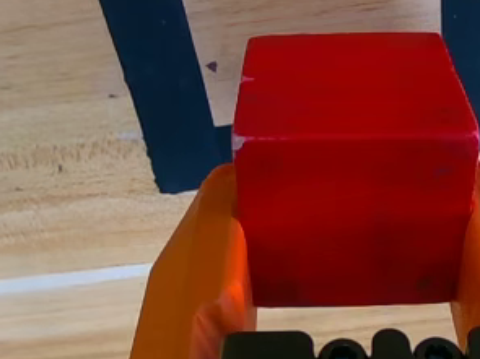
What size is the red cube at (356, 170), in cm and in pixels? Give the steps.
Physical size ≈ 5.3 cm
Endpoints: (354, 35), (359, 305)
Size in pixels = √((359 - 354)² + (305 - 35)²) = 270 px
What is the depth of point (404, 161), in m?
0.107
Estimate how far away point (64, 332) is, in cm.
22.0
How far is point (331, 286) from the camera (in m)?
0.121
